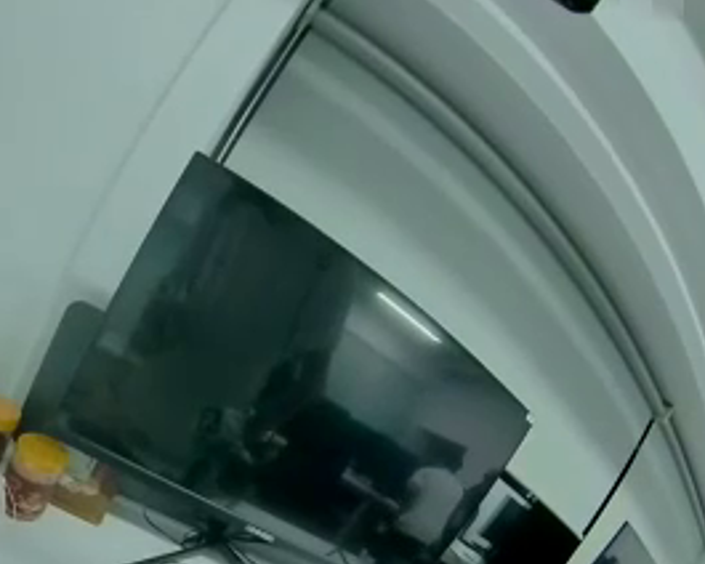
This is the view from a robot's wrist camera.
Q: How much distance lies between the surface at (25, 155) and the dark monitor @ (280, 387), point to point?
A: 51.4 cm
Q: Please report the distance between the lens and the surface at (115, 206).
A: 54.8 cm
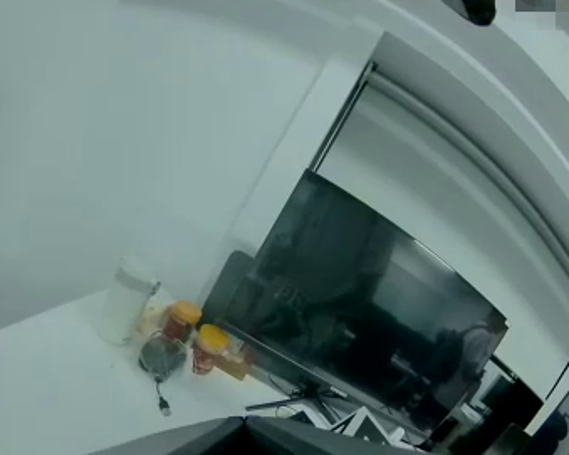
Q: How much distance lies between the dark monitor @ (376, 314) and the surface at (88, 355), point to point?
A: 56.2 cm
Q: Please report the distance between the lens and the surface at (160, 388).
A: 34.3 cm
